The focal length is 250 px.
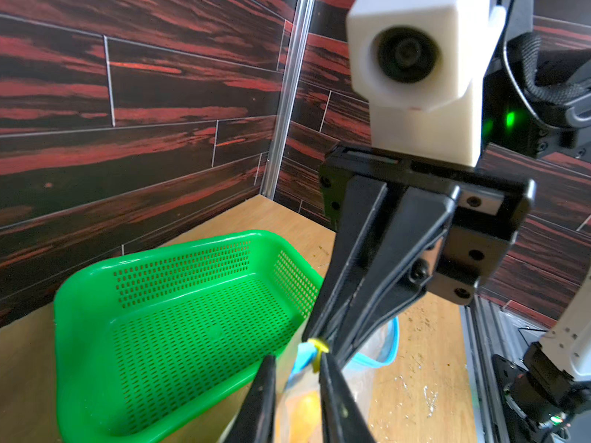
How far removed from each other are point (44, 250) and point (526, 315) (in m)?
1.137

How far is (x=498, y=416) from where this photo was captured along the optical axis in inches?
17.49

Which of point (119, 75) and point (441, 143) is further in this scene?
point (119, 75)

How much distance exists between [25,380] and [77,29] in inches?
16.58

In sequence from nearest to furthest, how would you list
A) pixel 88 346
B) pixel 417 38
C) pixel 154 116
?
1. pixel 417 38
2. pixel 88 346
3. pixel 154 116

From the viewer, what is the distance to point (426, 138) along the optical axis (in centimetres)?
12.2

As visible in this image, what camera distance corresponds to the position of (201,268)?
470 millimetres

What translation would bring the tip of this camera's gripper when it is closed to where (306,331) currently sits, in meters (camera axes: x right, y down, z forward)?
(0.005, -0.007, 0.013)

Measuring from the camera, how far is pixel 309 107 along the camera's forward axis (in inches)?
30.32

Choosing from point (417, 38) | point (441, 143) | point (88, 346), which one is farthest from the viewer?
point (88, 346)

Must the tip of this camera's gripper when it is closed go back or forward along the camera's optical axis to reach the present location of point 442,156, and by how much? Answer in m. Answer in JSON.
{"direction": "forward", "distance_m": 0.030}

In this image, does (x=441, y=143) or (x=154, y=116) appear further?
(x=154, y=116)

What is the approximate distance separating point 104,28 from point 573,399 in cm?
85.0

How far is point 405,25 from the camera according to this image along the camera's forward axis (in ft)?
0.237

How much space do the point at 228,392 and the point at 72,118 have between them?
15.32 inches

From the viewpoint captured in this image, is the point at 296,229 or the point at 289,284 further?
the point at 296,229

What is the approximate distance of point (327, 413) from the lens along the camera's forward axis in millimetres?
73

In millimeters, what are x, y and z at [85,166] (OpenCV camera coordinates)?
(-316, -77, 372)

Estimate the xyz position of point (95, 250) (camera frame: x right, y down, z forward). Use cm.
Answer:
(-36.1, 4.9, 44.4)

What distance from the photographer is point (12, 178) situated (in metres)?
0.302

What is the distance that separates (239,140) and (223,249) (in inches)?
13.00

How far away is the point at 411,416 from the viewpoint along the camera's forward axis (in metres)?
0.404

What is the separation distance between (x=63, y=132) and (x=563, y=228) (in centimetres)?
103.8

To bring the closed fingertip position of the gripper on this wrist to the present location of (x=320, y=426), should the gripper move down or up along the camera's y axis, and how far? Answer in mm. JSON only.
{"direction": "down", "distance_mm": 18}

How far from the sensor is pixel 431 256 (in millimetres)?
123

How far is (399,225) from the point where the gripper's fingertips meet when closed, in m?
0.071

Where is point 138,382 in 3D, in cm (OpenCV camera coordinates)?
(-21.8, 21.0, 33.9)
